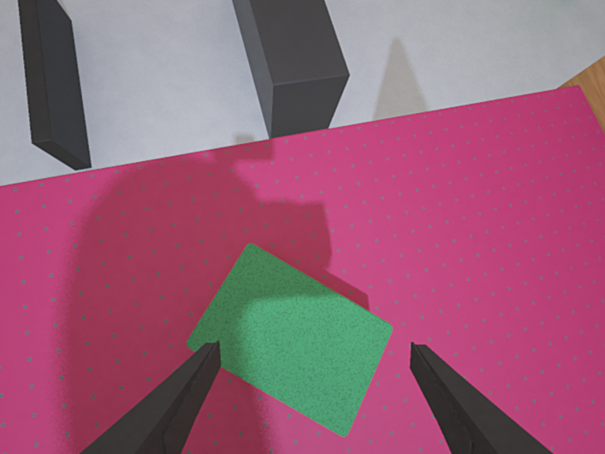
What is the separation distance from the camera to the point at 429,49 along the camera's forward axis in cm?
143.6

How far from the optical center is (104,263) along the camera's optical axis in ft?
0.644

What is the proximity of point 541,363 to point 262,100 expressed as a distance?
3.796 feet

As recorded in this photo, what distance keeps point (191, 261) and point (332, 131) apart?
0.158m

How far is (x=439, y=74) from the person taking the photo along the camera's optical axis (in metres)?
1.410

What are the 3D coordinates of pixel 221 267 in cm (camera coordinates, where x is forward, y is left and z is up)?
(20.6, 6.0, -3.0)

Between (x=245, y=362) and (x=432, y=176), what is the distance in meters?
0.211

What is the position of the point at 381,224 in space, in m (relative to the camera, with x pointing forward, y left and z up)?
(0.231, -0.065, 0.002)

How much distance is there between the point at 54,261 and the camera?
0.192 metres

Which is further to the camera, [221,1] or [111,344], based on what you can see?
[221,1]

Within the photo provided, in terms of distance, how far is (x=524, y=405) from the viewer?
215mm

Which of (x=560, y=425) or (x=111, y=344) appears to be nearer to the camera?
(x=111, y=344)

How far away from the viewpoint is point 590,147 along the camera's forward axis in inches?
10.99

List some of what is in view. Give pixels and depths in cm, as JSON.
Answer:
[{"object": "sponge", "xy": [293, 338], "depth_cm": 16.5}]

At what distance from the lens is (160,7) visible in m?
1.273

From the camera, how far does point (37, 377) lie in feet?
0.580

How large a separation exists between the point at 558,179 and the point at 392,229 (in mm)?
179

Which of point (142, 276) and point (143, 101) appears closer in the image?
point (142, 276)
